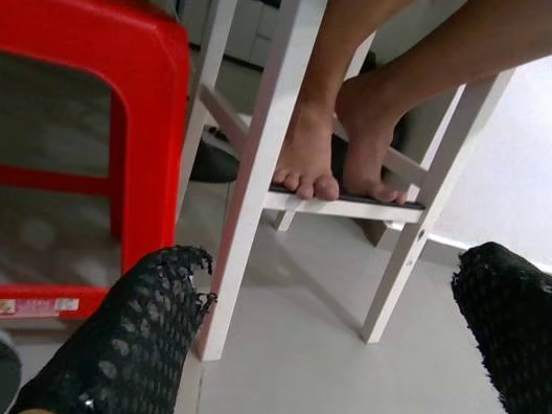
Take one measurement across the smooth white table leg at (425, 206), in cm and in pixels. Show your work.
True span ≈ 49.2 cm
Opposite edges: (362, 334), (489, 79)
Span in pixels = √((489 − 362)² + (334 − 79)²) = 285 px
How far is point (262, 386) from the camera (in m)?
0.65
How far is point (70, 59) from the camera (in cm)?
39.8
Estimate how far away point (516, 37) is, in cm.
51.3
